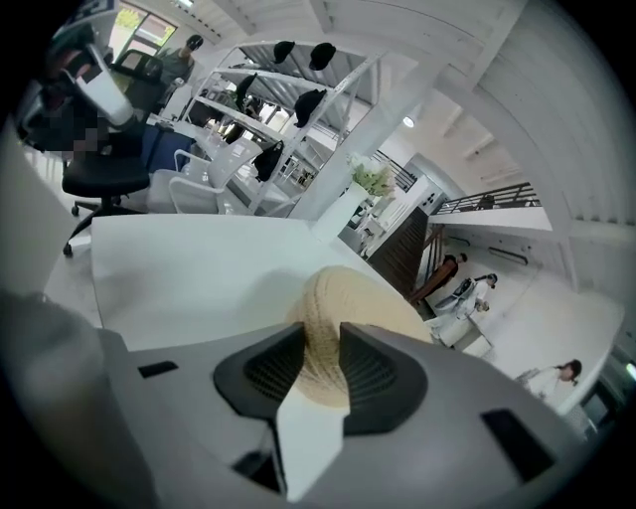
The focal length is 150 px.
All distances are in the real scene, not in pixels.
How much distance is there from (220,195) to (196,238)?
80.6 cm

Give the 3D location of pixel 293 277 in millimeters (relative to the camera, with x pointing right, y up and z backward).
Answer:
(-52, -50, -268)

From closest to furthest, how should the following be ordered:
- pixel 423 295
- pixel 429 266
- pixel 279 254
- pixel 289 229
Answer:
pixel 279 254, pixel 289 229, pixel 423 295, pixel 429 266

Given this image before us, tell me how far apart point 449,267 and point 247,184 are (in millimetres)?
3585

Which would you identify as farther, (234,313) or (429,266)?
(429,266)

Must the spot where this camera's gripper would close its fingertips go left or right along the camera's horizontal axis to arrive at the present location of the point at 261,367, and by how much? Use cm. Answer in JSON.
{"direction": "left", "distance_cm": 2.5}

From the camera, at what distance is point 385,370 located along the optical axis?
0.205 feet

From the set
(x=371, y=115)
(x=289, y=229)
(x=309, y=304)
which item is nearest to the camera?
(x=309, y=304)

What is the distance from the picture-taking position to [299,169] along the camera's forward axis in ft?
16.007

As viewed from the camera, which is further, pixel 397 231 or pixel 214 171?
pixel 397 231

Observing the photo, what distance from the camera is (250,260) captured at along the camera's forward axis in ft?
0.744

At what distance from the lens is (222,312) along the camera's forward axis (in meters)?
0.136

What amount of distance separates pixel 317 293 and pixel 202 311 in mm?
120

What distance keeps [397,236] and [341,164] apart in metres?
2.277

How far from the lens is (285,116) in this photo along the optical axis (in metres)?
4.542

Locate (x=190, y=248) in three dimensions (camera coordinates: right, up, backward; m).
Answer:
(-0.176, 0.003, -0.161)

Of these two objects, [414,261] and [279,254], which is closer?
[279,254]

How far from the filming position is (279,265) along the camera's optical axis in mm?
268

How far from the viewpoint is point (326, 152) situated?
5.359 m

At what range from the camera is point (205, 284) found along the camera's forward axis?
0.144m

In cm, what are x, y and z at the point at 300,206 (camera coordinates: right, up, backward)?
(-19.6, 39.6, -130.4)

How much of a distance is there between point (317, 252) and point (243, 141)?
1015 mm

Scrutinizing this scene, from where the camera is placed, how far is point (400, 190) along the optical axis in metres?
5.555

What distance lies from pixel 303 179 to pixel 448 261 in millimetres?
4942

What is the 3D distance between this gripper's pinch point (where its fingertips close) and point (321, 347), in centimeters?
2.7

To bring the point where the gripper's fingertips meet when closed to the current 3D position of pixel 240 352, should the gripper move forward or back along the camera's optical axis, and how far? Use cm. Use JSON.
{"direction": "back", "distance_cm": 4.7}

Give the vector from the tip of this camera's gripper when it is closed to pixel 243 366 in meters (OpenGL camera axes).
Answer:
(-0.028, 0.001, 0.054)
